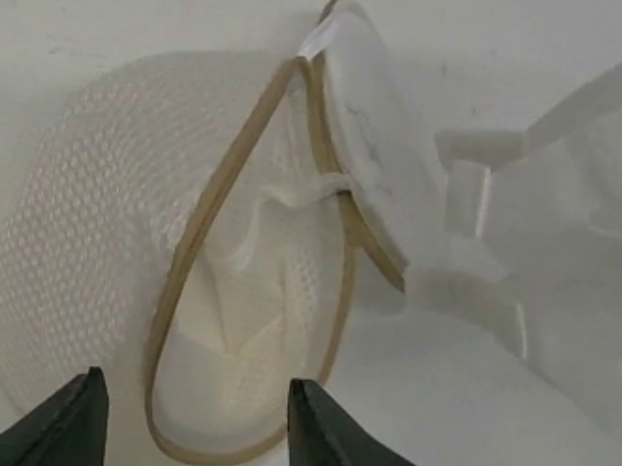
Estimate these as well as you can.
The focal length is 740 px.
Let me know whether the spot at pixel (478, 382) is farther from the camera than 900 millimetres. No.
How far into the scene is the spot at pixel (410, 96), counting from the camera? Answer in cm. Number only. 48.6
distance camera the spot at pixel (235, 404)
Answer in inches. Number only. 13.4
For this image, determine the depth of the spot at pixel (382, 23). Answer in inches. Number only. 19.1
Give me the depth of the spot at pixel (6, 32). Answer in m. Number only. 0.317
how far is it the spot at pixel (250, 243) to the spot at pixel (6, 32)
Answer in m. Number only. 0.141
